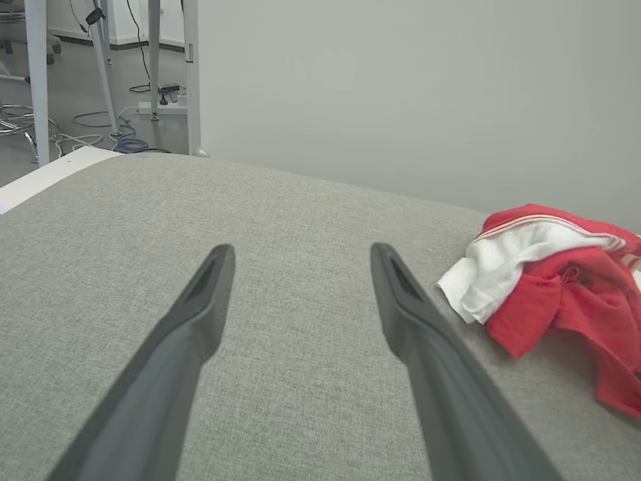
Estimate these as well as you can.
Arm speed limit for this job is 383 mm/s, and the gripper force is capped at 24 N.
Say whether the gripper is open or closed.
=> The gripper is open.
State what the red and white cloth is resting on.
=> The red and white cloth is resting on a grey fabric-like surface.
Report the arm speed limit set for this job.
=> The arm speed limit is 383 mm/s.
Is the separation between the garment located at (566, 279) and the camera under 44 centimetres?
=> yep
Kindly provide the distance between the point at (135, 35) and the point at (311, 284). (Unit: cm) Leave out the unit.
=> 326.4
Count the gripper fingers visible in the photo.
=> Two gripper fingers
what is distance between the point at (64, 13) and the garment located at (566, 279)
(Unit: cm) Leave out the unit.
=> 343.1
